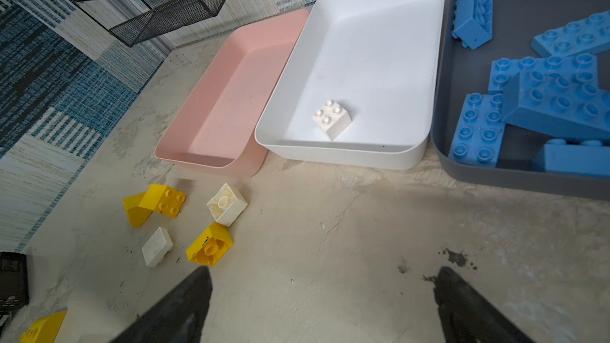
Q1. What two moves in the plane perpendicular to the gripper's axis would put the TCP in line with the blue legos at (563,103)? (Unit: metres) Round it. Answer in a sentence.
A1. The in-plane displacement from the gripper axis to the blue legos at (563,103) amounts to 0.16 m right and 0.05 m up.

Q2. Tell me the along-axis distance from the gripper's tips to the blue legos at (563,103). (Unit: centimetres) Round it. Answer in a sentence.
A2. The forward distance from the fingertips along the approach axis to the blue legos at (563,103) is 9 cm.

